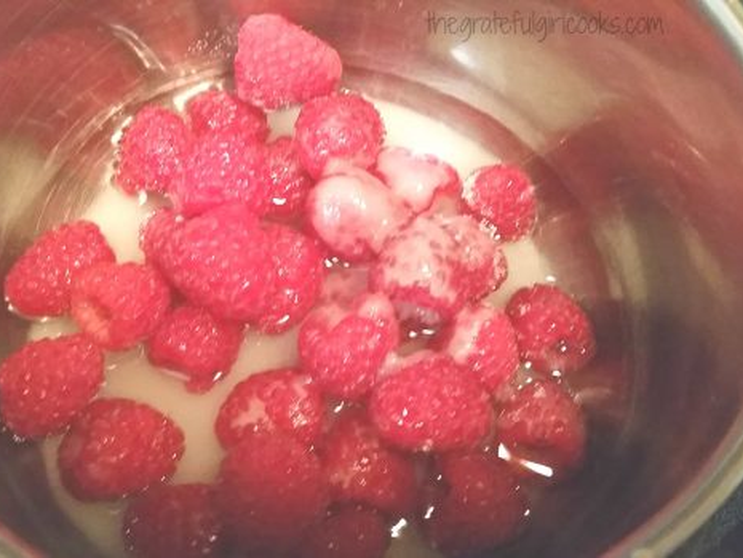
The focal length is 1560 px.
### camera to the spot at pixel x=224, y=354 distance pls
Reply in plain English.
Maybe 28.6 cm.

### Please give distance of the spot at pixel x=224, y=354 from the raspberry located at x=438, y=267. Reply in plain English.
That's roughly 4.2 cm.

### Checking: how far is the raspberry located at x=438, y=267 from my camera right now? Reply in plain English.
Looks like 28.3 cm.

